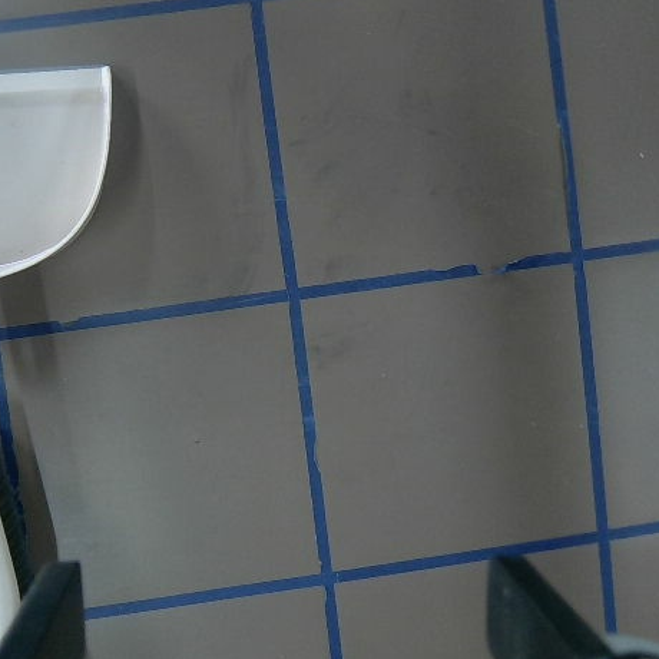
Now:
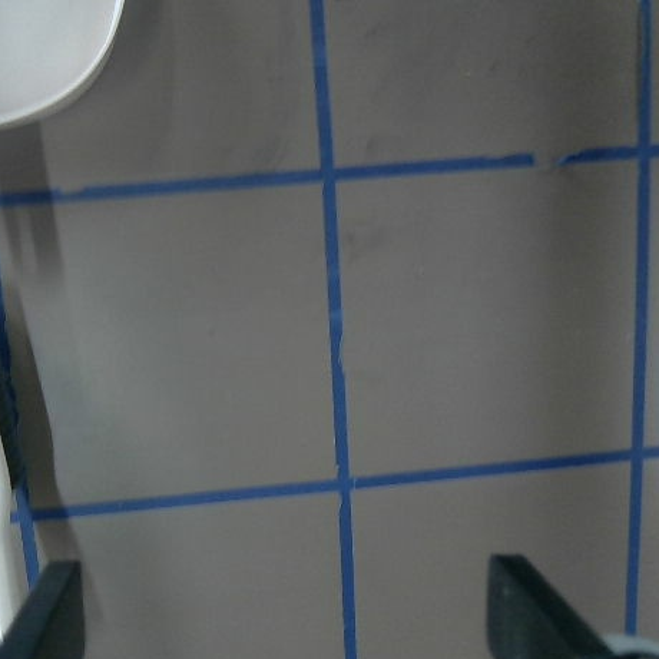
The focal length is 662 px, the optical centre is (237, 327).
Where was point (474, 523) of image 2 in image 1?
[458, 609]
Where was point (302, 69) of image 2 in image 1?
[264, 207]
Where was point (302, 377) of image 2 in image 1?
[284, 477]
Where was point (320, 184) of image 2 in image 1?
[286, 302]
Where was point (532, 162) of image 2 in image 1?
[476, 272]
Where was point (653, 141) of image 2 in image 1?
[585, 246]
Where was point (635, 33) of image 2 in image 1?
[557, 155]
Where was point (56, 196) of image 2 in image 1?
[55, 328]
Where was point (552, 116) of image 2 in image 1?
[490, 232]
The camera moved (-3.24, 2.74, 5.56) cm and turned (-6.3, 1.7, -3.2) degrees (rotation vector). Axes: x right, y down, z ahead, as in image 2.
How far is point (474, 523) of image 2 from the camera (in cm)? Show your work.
Same point in image 1: (458, 609)
Lens distortion: small
With the camera's turn undone = (458, 609) rotated by (6.3, -1.7, 3.2) degrees = (415, 535)
Parallax in x = 415 - 474 = -59 px
Pixels from centre = 415 - 237 = 178 px
Depth = (focal length * move right - pixels from centre * move ahead) / parallax = (662 * (-3.24) - 178 * 5.56) / (-59) = (-2144.88 - 989.68) / (-59) = -3134.56 / (-59) = 53.1 cm
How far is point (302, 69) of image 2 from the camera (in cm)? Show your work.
Same point in image 1: (264, 207)
Lens distortion: small
With the camera's turn undone = (264, 207) rotated by (6.3, -1.7, 3.2) degrees = (254, 131)
Parallax in y = 131 - 69 = 62 px
Pixels from centre = 131 - 327 = -196 px
Depth = (focal length * move down - pixels from centre * move ahead) / parallax = (662 * 2.74 - (-196) * 5.56) / 62 = (1813.88 - (-1089.76)) / 62 = 2903.64 / 62 = 46.8 cm
